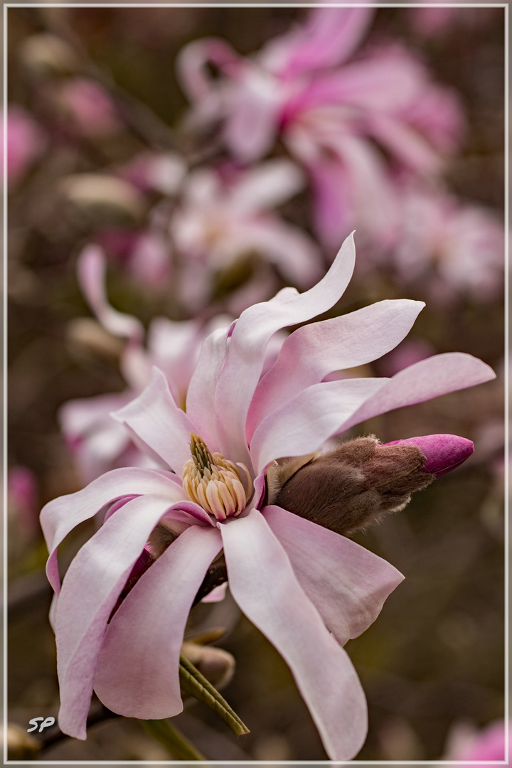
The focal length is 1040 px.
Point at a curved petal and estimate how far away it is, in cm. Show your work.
Position in the image: (295, 633)
Opposite edges: (232, 520), (359, 749)
Size in pixels = √((359 − 232)² + (749 − 520)²) = 262 px
Actual size ≈ 4.0 cm
Distance = focal length × actual size / size in pixels = 1040 × 4.0 / 262 = 15.9 cm
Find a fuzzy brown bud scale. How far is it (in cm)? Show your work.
Position in the image: (350, 483)
Opposite edges: (269, 496), (432, 473)
Size in pixels = √((432 − 269)² + (496 − 473)²) = 165 px
Actual size ≈ 2.8 cm
Distance = focal length × actual size / size in pixels = 1040 × 2.8 / 165 = 17.6 cm
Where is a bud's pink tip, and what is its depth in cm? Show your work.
Position in the image: (440, 451)
Opposite edges: (385, 443), (471, 454)
Size in pixels = √((471 − 385)² + (454 − 443)²) = 87 px
Actual size ≈ 1.5 cm
Distance = focal length × actual size / size in pixels = 1040 × 1.5 / 87 = 17.9 cm
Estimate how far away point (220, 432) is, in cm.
19.1
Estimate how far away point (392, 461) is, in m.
0.17
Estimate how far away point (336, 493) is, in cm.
17.5
